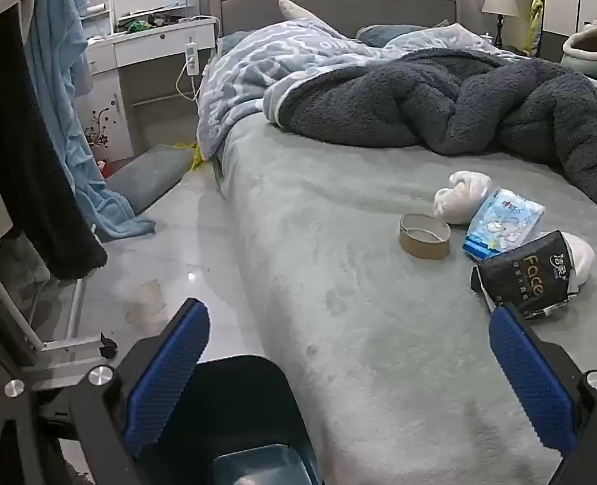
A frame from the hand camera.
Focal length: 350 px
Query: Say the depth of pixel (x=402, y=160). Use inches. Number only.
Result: 19.3
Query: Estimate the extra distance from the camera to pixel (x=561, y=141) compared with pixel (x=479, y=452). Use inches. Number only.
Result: 8.9
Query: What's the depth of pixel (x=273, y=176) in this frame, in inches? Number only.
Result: 19.8
